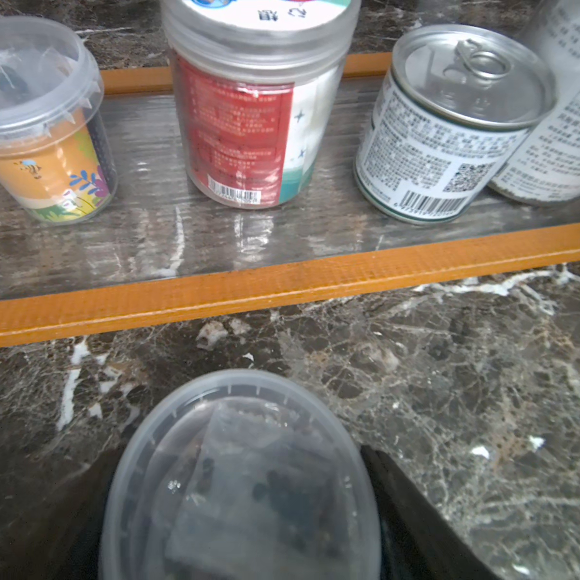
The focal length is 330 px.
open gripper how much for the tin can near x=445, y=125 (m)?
0.067 m
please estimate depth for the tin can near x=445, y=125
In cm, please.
14.4 cm
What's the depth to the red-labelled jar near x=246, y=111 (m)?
0.140 m
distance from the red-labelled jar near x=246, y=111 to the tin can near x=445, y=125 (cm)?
8.9 cm
